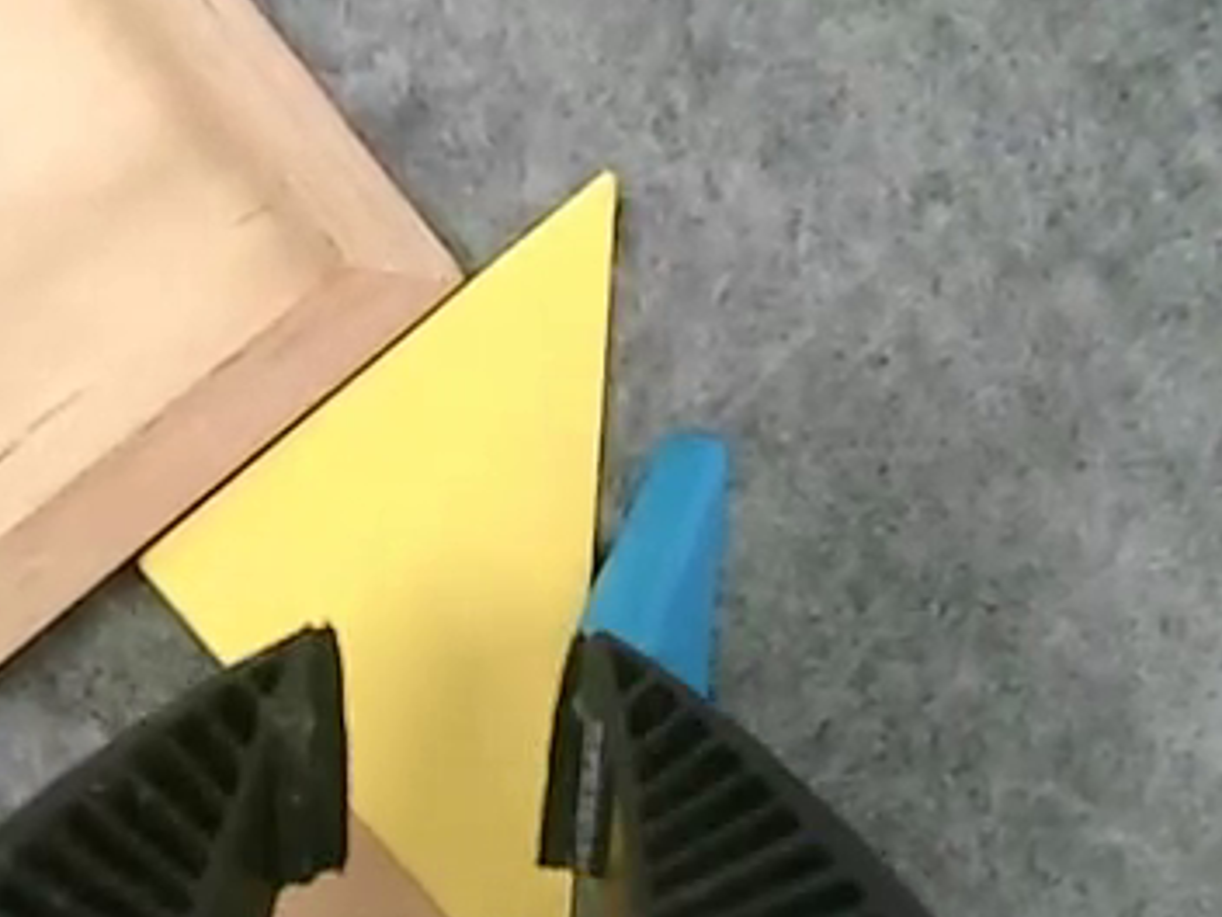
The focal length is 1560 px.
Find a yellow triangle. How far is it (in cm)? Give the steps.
Pixel: (456, 505)
Edge pixels: (150, 580), (579, 607)
Size in the image = sqrt((579 - 150)^2 + (607 - 580)^2) = 430 px
True size ≈ 4.7 cm
Distance from the camera = focal length * true size / size in the image = 1560 * 4.7 / 430 = 17.1 cm
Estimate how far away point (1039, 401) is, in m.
0.203
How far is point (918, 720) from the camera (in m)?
0.193
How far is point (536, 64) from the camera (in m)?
0.188
